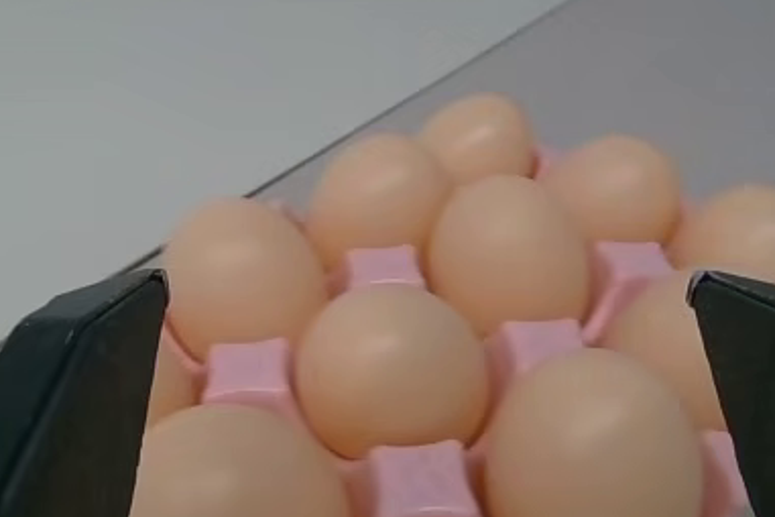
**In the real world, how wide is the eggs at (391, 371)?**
Approximately 3.9 centimetres.

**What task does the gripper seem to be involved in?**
It seems to be reaching in to pick up an egg from a tray.

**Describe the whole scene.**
Several light brown eggs sit in a pink tray with raised posts between them. Two dark gripper fingers come in from the left and right edges. Behind the tray are plain grey and pale surfaces separated by a dark diagonal line.

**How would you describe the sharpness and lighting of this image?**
Slightly soft, with even, muted lighting

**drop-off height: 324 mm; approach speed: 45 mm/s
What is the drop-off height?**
324 mm

